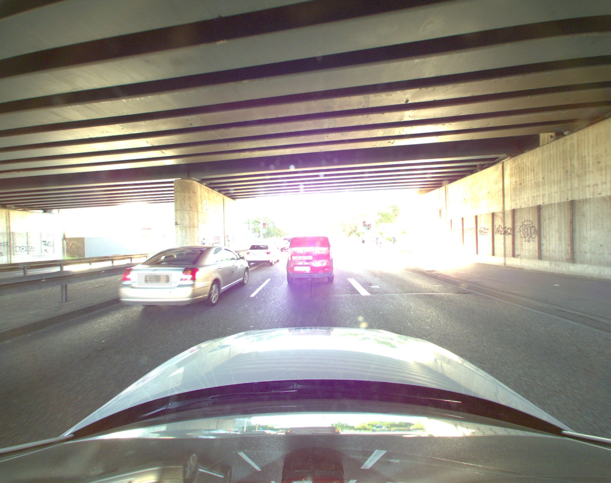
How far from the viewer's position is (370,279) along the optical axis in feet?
29.5

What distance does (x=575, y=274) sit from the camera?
24.1 ft

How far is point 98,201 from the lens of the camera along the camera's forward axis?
65.3 feet

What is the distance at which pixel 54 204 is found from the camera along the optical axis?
20608mm

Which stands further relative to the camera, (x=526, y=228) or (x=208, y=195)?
(x=208, y=195)

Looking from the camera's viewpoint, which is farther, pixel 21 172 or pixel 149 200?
pixel 149 200

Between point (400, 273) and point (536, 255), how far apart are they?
4.90 m

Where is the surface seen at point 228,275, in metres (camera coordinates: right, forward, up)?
(-2.30, 6.43, -0.97)

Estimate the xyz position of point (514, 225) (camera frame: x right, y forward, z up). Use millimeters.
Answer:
(8550, 9529, 602)

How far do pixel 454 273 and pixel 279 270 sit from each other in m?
7.71

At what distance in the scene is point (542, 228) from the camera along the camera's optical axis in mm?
8402

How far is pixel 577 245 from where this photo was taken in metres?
7.31

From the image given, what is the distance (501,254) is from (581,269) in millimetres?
3070

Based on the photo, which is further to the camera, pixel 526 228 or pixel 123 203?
pixel 123 203

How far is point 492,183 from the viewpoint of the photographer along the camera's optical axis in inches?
421

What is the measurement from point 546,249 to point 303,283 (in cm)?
888

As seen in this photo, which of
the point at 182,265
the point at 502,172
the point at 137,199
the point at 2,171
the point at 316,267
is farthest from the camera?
the point at 137,199

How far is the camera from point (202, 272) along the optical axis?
5061 mm

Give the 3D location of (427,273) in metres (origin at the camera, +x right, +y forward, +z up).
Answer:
(4.93, 9.55, -1.40)

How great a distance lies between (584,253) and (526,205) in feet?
8.52

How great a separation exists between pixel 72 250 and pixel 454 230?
38.9 m

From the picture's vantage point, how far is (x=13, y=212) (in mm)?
19920

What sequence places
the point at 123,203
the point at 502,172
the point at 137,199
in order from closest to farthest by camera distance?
the point at 502,172
the point at 137,199
the point at 123,203
